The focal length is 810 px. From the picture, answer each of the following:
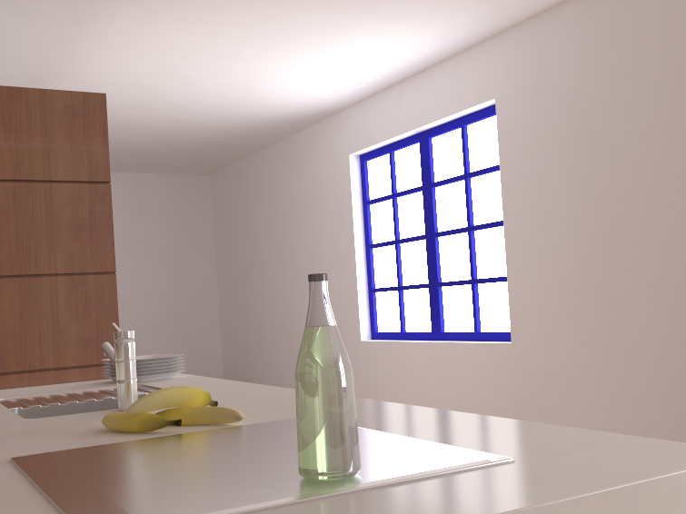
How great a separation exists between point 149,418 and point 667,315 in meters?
2.98

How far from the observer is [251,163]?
787 cm

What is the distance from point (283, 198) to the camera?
23.8ft

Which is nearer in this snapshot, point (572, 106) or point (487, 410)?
point (572, 106)

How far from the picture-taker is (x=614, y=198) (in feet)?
13.0

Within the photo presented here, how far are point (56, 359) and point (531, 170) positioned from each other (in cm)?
266

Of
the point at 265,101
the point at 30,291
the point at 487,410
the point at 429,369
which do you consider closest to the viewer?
the point at 30,291

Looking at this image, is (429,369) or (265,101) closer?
(429,369)

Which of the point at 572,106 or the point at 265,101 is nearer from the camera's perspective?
the point at 572,106

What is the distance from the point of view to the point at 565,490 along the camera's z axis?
31.1 inches

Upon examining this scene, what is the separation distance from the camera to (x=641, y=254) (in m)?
3.84

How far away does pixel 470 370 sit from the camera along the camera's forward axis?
499 centimetres

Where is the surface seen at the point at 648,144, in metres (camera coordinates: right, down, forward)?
(1.43, -0.53, 3.79)

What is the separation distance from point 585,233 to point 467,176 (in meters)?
1.16

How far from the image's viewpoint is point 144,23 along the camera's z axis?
4.18 m

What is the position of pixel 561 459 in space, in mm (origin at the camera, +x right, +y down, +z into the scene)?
(256, 239, 937)

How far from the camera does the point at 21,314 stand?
336cm

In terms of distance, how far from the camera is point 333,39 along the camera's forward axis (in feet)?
15.1

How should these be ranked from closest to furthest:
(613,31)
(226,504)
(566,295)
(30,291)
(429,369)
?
(226,504) < (30,291) < (613,31) < (566,295) < (429,369)

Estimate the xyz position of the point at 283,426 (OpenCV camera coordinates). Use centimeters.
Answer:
(-10, 28, 131)

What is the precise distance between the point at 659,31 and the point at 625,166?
0.63m

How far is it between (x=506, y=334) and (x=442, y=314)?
26.6 inches

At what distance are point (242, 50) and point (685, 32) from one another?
238cm
